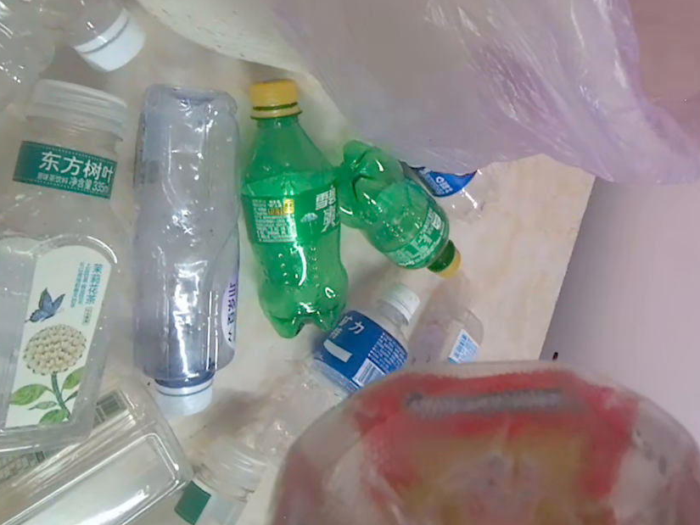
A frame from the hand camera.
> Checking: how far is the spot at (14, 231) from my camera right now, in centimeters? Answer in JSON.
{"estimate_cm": 29.9}
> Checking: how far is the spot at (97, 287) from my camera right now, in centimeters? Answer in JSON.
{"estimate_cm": 31.6}
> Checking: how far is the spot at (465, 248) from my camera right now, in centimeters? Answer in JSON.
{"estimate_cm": 60.7}
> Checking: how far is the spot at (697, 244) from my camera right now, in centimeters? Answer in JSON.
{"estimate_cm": 72.0}
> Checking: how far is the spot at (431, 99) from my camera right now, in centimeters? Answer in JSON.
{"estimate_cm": 16.2}
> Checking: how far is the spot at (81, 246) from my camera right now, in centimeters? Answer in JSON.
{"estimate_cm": 31.0}
